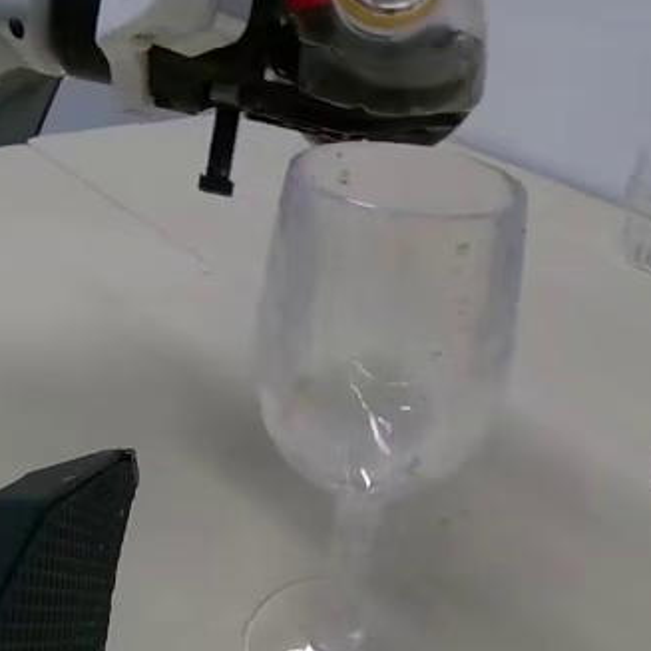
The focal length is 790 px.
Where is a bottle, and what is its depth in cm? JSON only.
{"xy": [385, 8], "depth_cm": 21.3}
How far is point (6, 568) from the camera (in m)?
0.068
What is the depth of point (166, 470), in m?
0.358
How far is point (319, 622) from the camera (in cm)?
29.4
